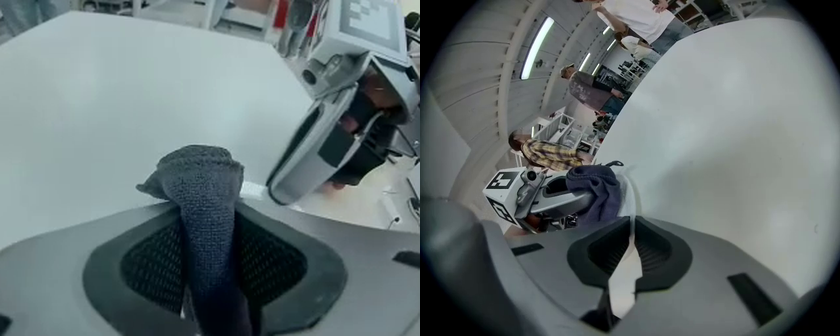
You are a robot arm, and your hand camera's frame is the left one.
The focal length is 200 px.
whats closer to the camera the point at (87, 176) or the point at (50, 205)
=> the point at (50, 205)
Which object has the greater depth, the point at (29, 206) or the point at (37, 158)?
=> the point at (37, 158)
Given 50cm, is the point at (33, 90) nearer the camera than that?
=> yes
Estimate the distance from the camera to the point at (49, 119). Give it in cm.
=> 19.4cm
